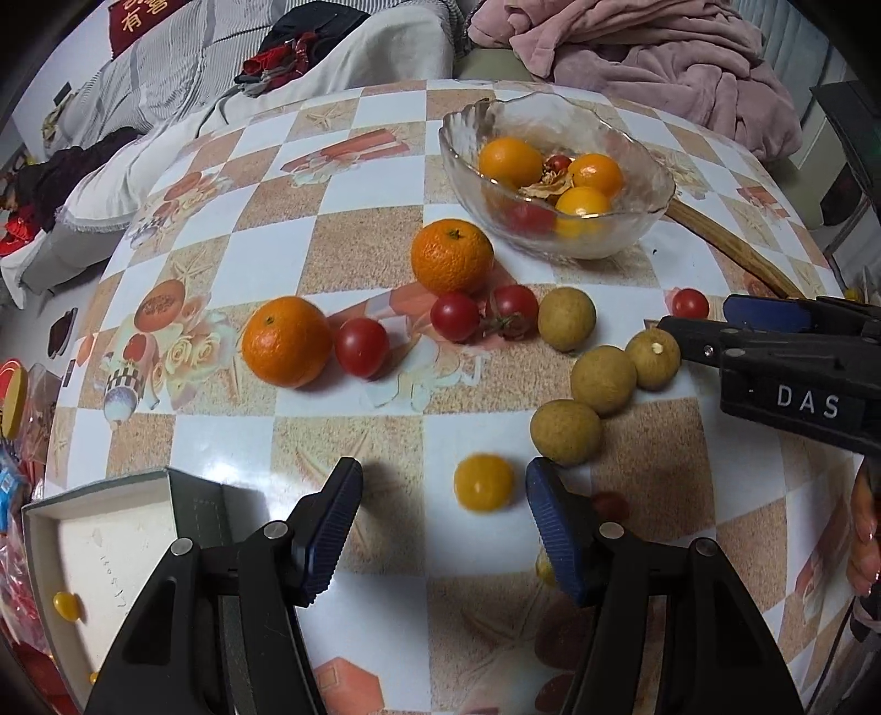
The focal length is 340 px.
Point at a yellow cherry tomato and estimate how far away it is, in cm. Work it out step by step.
Pixel: (484, 477)
Edges: (453, 482), (514, 482)
Size in the image = 514 − 453 = 61 px
Physical size ≈ 2.1 cm
Distance = focal length × physical size ÷ size in the image = 340 × 2.1 ÷ 61 = 11.7 cm
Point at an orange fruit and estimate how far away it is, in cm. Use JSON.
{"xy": [286, 339], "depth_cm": 11.8}
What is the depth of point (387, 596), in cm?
10.7
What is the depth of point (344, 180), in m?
0.198
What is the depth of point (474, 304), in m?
0.137
